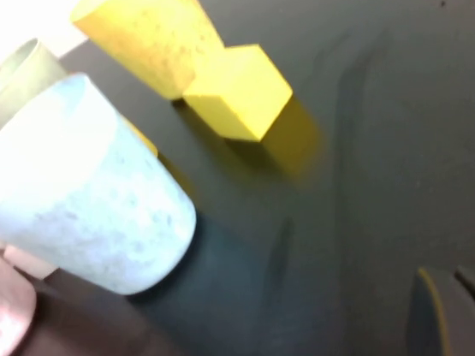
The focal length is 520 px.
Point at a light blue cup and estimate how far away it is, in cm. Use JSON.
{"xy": [83, 189], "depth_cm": 19.3}
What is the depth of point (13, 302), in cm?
27.8
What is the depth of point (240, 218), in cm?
23.1
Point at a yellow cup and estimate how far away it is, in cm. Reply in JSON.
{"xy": [146, 23], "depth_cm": 31.1}
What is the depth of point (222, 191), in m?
0.253
